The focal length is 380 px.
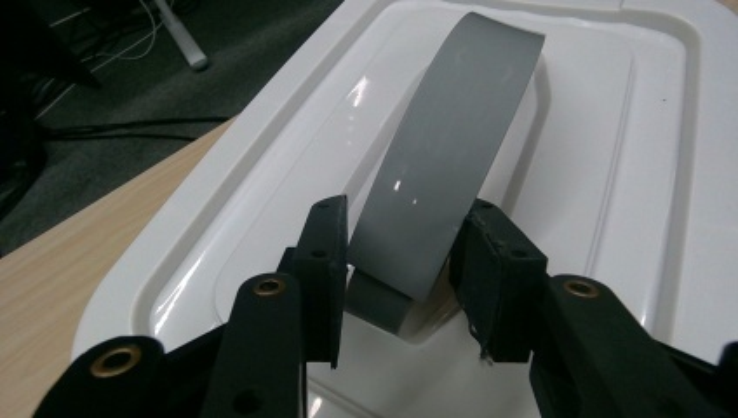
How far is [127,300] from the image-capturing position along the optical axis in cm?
16.5

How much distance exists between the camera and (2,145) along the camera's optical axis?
1216 mm

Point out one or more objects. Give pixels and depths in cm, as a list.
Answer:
- arched grey handle [453, 148]: 9.6 cm
- lid [610, 131]: 18.4 cm

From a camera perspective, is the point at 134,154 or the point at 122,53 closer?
the point at 134,154

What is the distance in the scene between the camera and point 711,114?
16.9 cm

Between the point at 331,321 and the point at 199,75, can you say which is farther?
the point at 199,75

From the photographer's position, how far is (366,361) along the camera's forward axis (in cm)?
13.7

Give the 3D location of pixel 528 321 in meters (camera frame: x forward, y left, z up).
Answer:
(0.077, -0.033, -0.023)

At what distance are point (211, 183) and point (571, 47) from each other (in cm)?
21.5

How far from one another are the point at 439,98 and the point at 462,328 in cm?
8.4

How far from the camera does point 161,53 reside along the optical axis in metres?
1.565

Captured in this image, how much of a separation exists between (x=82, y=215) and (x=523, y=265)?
366 mm

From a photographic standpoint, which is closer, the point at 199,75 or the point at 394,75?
the point at 394,75

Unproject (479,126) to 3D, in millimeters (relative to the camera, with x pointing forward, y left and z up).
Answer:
(96, -28, 21)

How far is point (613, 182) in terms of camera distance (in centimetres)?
17.0

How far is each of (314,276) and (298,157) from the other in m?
0.140

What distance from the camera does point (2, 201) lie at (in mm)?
1203

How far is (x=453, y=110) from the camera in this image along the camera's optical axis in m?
0.097
